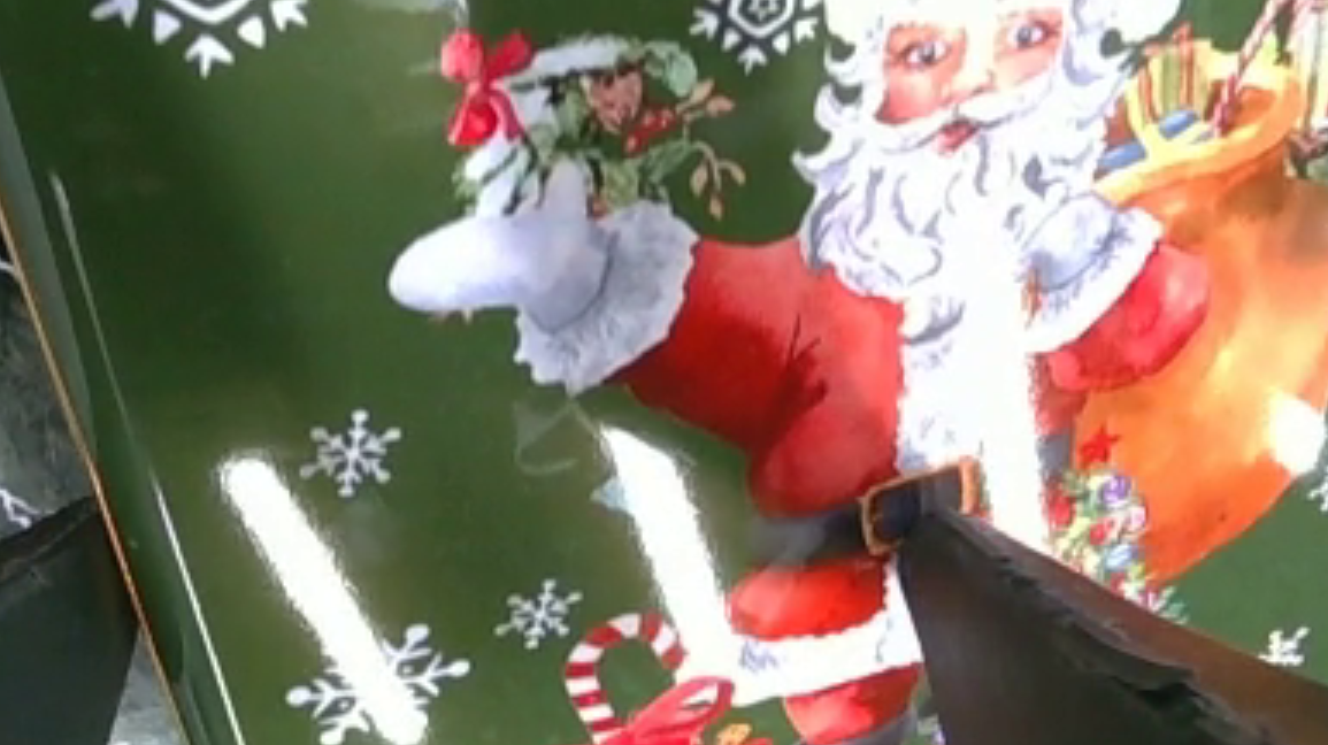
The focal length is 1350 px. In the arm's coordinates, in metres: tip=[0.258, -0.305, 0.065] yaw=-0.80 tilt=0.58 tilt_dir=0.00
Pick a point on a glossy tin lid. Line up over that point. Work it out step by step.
Glossy tin lid: at (619, 67)
Going straight down, the gripper lands at: (525, 538)
Error right in the image ~ 0.001 m
Error up in the image ~ 0.056 m
Image right, in the arm's axes = (cos(yaw), sin(yaw)) = (cos(-0.80), sin(-0.80)) = (0.697, -0.717)
Image up, in the arm's axes = (-sin(yaw), cos(yaw)) = (0.717, 0.697)
Move = error right * image right + error up * image up = 0.001 * (0.697, -0.717) + 0.056 * (0.717, 0.697) = (0.041, 0.038) m
Target = tip + move = (0.258, -0.305) + (0.041, 0.038) = (0.299, -0.267) m
Distance to move = sqrt(0.041**2 + 0.038**2) = 0.056 m
Already lined up (within 0.02 m)? 0.056 >= 0.02, so no
